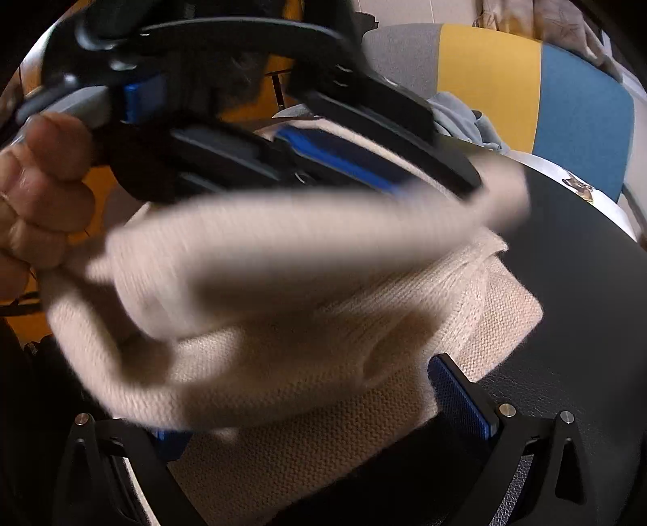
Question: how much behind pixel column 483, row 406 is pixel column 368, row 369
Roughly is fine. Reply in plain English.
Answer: 4 cm farther.

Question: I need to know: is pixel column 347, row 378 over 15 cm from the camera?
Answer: No.

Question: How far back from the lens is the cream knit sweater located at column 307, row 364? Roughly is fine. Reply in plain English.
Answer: About 10 cm.

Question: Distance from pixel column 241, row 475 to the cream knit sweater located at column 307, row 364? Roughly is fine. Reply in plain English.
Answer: 6 cm

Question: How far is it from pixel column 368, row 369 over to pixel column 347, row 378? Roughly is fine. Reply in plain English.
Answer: I get 1 cm.

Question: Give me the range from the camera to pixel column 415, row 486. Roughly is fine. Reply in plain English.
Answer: Somewhere near 8 cm.

